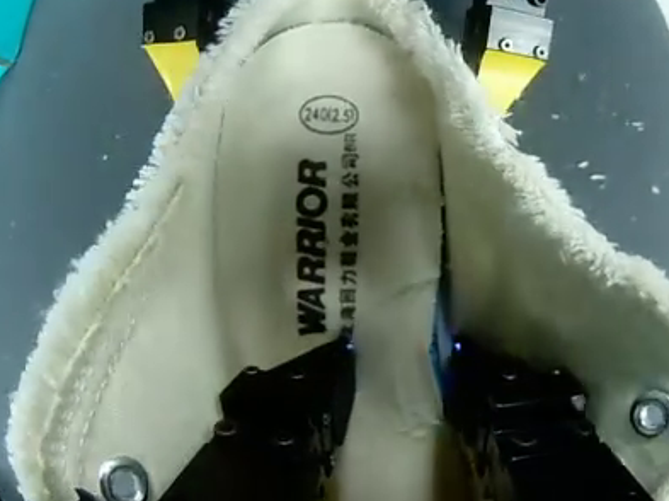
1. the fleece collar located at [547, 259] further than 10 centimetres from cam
Nope.
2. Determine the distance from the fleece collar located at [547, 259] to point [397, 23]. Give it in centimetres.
Just about 7.2 centimetres.
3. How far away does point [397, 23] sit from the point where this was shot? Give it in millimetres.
It's about 82 millimetres away.
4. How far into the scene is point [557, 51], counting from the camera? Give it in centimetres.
About 11.7 centimetres from the camera.
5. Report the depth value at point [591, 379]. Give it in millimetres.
Approximately 64 millimetres.
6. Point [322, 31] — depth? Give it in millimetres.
It's roughly 99 millimetres from the lens.
